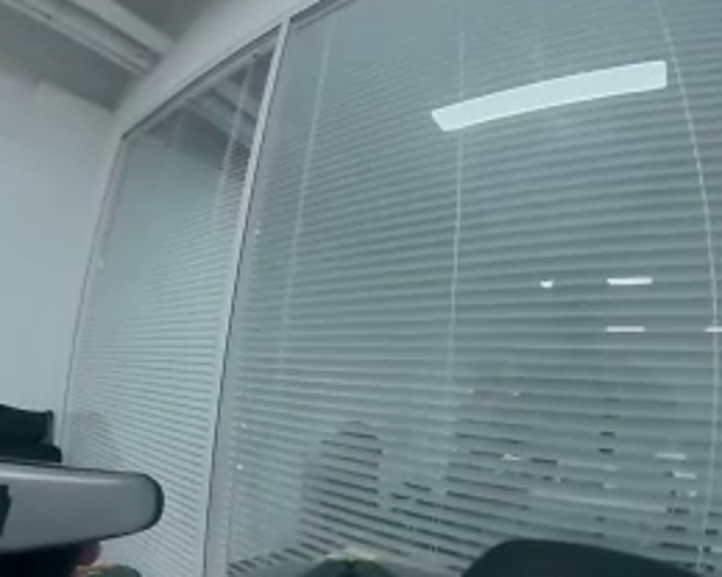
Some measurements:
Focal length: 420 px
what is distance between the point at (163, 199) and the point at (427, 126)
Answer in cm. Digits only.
97.6

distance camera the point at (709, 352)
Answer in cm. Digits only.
44.1

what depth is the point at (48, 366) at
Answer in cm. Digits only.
156.7

